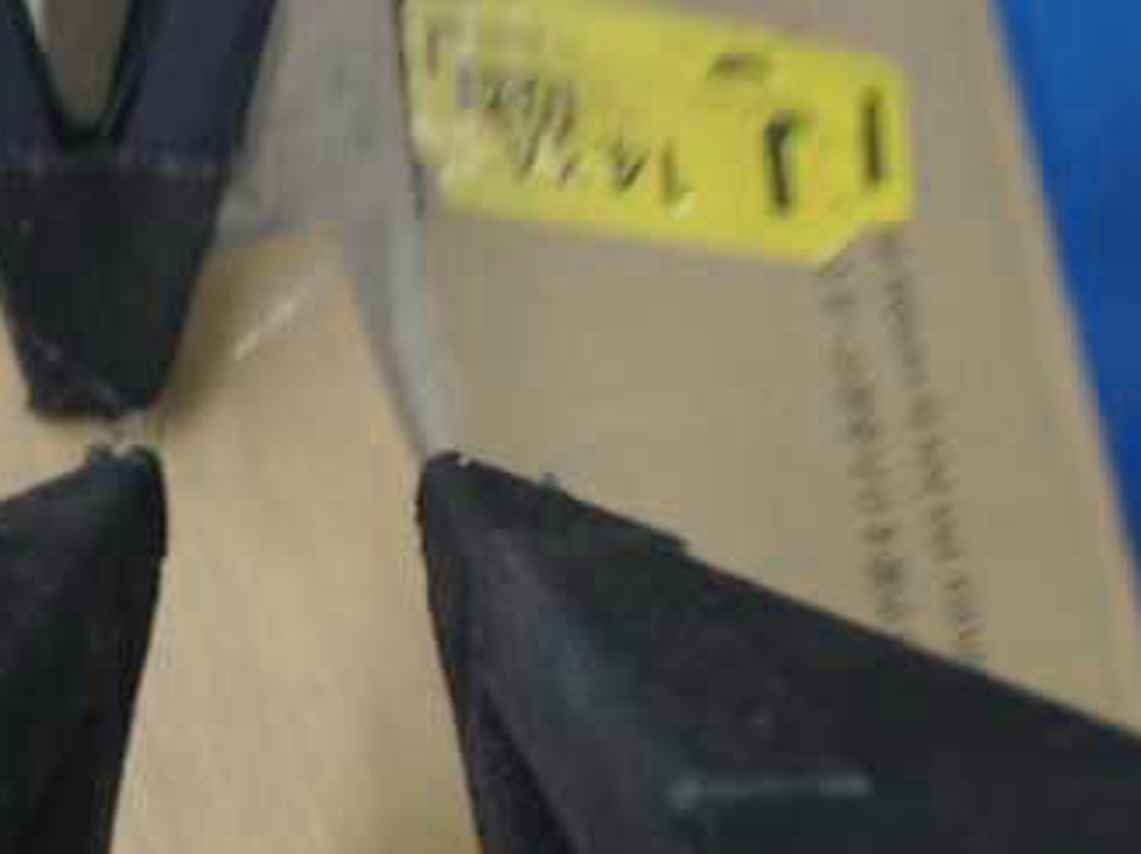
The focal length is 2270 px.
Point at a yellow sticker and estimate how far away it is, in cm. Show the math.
Location: (582, 110)
Edges: (411, 83), (912, 163)
Size in pixels = sqrt((912 - 411)^2 + (163 - 83)^2) = 507 px
True size: about 6.2 cm
Depth = focal length * true size / size in pixels = 2270 * 6.2 / 507 = 27.8 cm
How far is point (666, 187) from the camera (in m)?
0.265
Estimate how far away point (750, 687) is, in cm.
10.9
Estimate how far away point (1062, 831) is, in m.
0.092
